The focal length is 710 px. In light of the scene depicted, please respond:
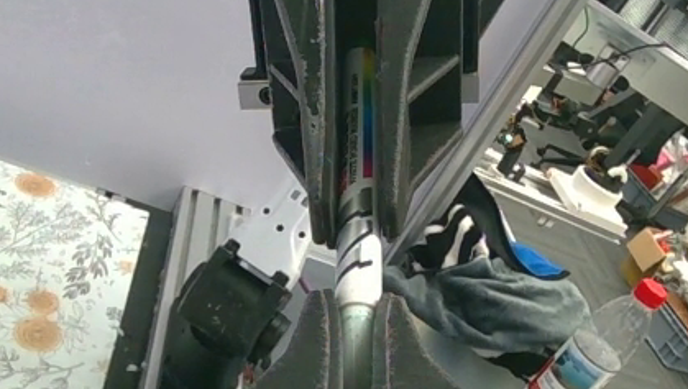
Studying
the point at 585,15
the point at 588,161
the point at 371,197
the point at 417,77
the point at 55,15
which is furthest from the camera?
the point at 588,161

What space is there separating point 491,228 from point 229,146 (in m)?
0.359

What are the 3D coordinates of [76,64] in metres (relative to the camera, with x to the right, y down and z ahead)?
(-0.297, -0.144, 0.802)

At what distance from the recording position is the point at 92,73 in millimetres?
809

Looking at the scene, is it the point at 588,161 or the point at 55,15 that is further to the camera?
the point at 588,161

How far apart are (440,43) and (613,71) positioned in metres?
0.918

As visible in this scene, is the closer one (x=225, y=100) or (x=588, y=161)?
(x=225, y=100)

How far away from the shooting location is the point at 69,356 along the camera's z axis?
0.607 m

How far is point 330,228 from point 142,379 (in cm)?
51.7

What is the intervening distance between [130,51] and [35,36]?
0.099m

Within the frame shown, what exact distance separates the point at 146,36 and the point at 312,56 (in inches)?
26.40

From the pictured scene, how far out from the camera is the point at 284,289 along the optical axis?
21.80 inches

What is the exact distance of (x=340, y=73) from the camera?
194 mm

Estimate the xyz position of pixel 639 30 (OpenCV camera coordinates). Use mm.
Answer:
(415, -230, 977)

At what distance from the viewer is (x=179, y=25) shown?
2.597 feet

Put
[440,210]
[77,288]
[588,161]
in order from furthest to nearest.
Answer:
[588,161]
[440,210]
[77,288]

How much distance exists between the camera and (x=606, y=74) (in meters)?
1.040

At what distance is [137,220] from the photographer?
0.803 meters

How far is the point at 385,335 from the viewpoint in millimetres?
113

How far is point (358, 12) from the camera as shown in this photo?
209 millimetres

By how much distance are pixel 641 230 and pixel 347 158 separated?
4.078 metres

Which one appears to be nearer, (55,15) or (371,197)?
(371,197)

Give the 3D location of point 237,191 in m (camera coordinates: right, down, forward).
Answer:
(-0.135, -0.004, 0.911)
